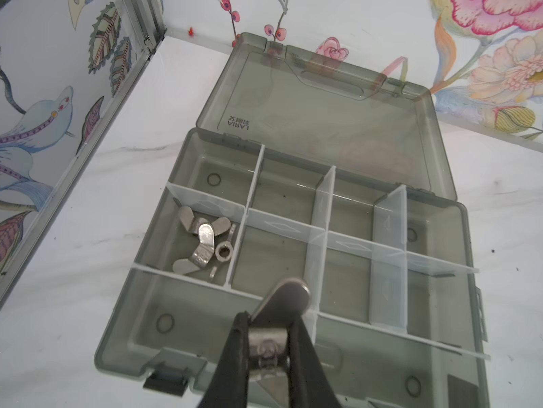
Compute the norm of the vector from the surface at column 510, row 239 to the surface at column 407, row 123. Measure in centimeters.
18.9 centimeters
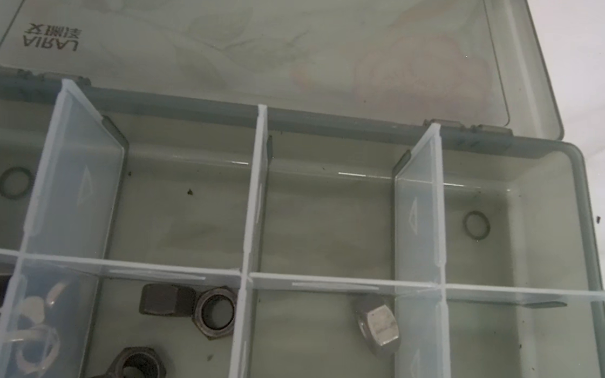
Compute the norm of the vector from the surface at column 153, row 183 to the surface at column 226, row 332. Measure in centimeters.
8.2 centimeters
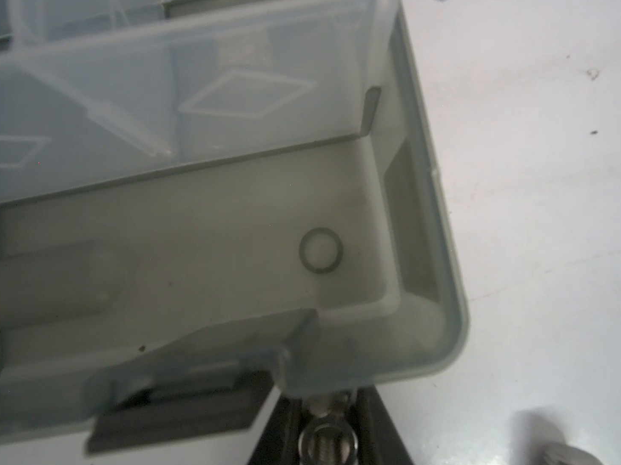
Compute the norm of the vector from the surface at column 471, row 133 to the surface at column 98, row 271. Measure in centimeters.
14.5 centimeters
